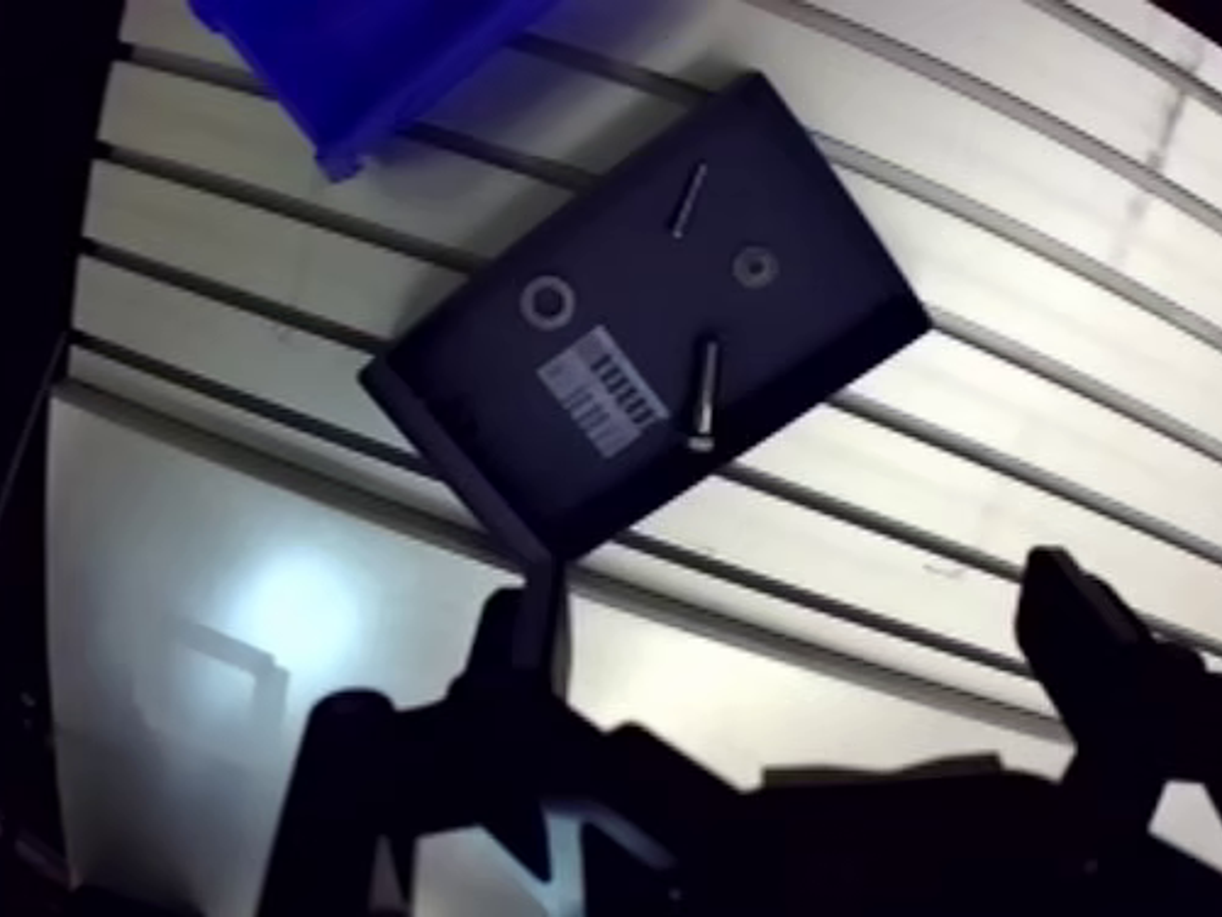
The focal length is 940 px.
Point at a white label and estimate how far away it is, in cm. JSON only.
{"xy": [601, 391], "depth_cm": 40.8}
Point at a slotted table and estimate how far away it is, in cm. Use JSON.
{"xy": [1115, 367], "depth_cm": 39.0}
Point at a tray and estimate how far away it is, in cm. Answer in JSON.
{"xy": [474, 403], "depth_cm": 41.5}
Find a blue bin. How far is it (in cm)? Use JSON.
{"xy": [350, 64], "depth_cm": 36.2}
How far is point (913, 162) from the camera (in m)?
0.36
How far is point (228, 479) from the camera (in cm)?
43.2
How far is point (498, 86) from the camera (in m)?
0.36
